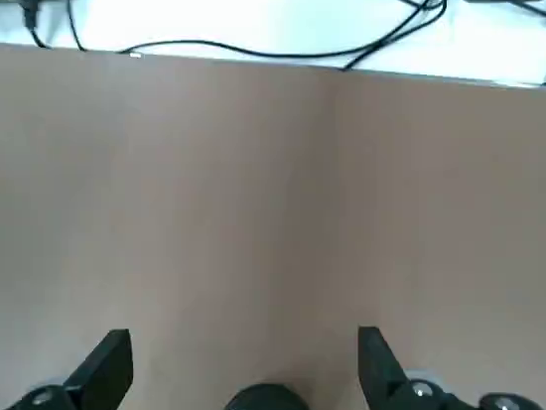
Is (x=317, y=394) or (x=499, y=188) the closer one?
(x=317, y=394)

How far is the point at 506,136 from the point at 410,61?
0.392 ft

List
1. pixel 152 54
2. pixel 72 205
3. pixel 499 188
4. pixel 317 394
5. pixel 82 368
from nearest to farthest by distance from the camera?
1. pixel 82 368
2. pixel 317 394
3. pixel 499 188
4. pixel 72 205
5. pixel 152 54

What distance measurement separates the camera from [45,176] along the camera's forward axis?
0.383 m

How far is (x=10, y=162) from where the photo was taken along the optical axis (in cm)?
39.0

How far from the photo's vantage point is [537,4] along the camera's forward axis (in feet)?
1.307

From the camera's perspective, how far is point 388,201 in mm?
353

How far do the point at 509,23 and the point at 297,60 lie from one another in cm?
22.5

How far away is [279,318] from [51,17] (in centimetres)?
42.4

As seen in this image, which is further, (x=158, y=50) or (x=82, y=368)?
(x=158, y=50)

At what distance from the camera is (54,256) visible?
362 mm

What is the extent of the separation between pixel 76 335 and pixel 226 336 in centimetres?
13.6

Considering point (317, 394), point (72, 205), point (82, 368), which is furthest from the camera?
point (72, 205)

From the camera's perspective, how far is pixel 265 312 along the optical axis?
336mm

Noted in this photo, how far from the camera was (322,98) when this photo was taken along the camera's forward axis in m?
0.383

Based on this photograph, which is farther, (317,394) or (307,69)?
(307,69)

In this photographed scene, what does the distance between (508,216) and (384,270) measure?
12.1cm

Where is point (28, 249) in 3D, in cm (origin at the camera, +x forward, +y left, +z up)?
(36.6, 23.5, -4.3)

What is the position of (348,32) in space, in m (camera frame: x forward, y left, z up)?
(0.405, -0.081, 0.185)

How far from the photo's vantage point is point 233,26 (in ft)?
1.364

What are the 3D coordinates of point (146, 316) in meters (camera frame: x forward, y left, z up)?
(0.343, 0.113, -0.099)

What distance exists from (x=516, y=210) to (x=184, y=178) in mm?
306

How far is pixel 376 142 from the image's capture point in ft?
1.206
